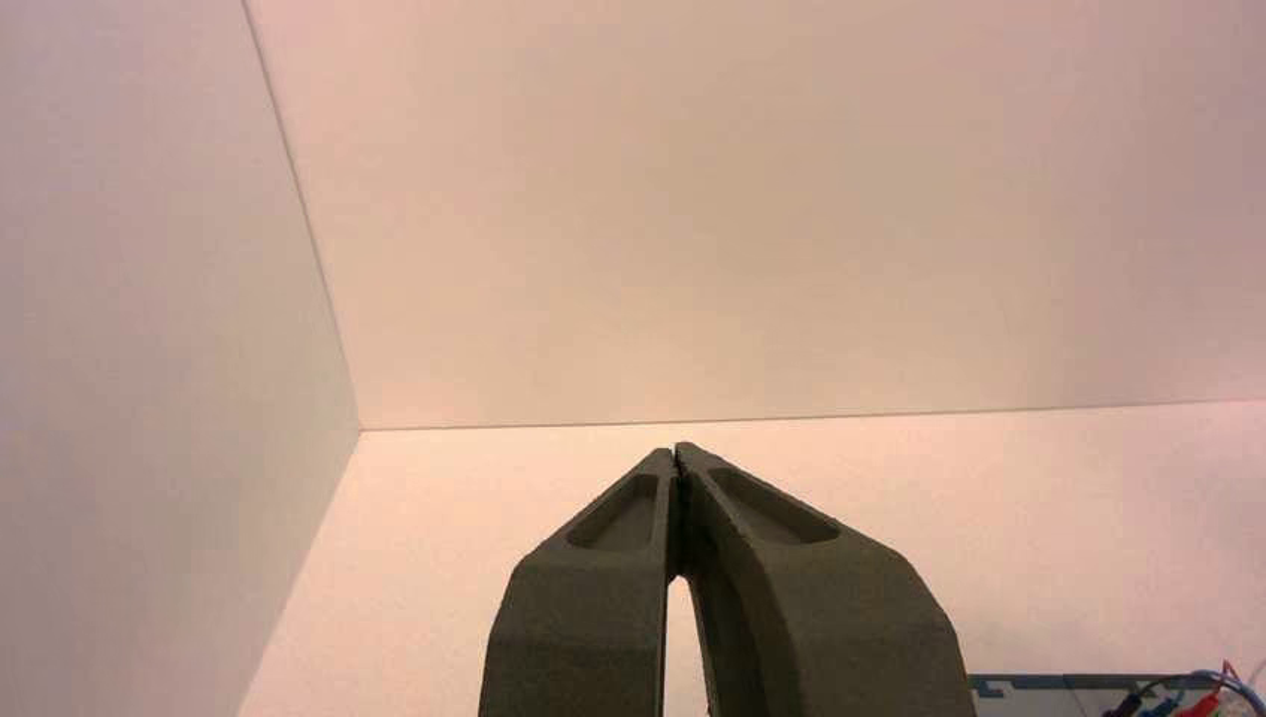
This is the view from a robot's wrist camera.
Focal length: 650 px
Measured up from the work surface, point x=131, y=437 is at 23.1 cm.
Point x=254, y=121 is 34.7 cm above the work surface.
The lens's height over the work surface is 50.3 cm.
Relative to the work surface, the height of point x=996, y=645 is 0.0 cm.
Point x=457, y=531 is 0.0 cm above the work surface.
